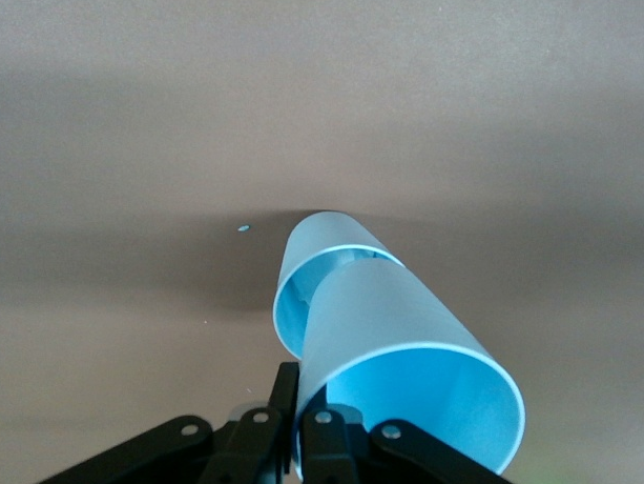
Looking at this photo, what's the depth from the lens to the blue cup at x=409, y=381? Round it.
19 centimetres
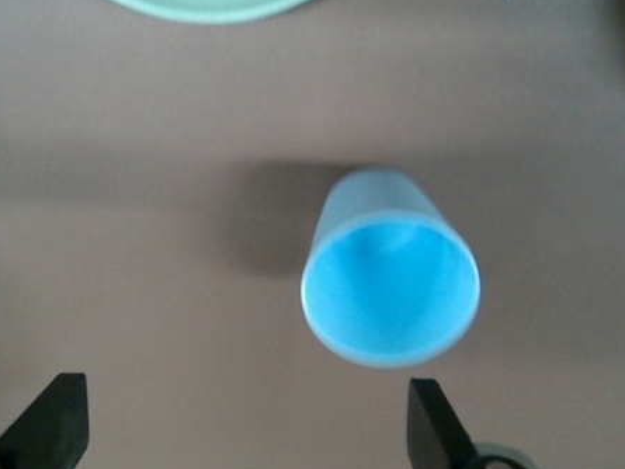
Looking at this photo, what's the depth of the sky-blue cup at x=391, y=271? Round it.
31 centimetres
